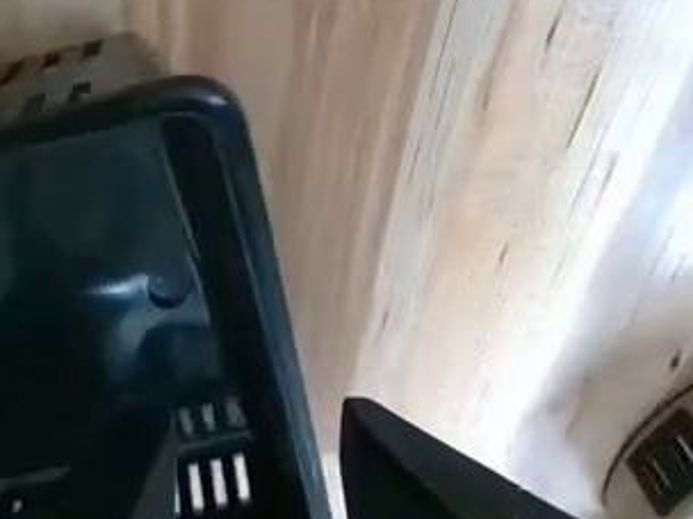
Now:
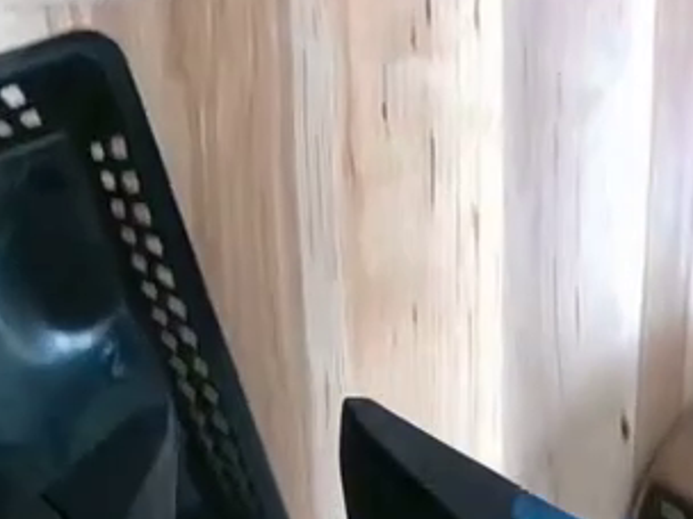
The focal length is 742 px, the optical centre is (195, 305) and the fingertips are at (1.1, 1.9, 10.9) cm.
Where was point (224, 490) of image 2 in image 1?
[255, 379]
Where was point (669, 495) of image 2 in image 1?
[690, 426]
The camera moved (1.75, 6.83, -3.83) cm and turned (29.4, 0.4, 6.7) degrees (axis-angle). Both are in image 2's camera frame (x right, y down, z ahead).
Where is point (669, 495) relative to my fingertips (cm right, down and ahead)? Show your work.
Match in image 1: (690, 426)
Lens distortion: small
Without the rotation = (690, 426) rotated by (-29.4, -0.4, -6.7) degrees = (835, 813)
Parallax in y = 813 - 495 = 318 px
Pixels from centre = 813 - 305 = 508 px
Depth = (focal length · move down - pixels from centre · move ahead) / parallax = (742 · 6.83 - 508 · (-3.83)) / 318 = (5067.86 - (-1945.64)) / 318 = 7013.5 / 318 = 22.1 cm
Right of the camera ≈ 14.3 cm
Down from the camera ≈ 5.7 cm
Offset = (right, down, depth) - fingertips = (14.3, 5.7, 22.1) - (1.1, 1.9, 10.9) = (13.2, 3.8, 11.2) cm
Would the fingertips close on that exact spot? no
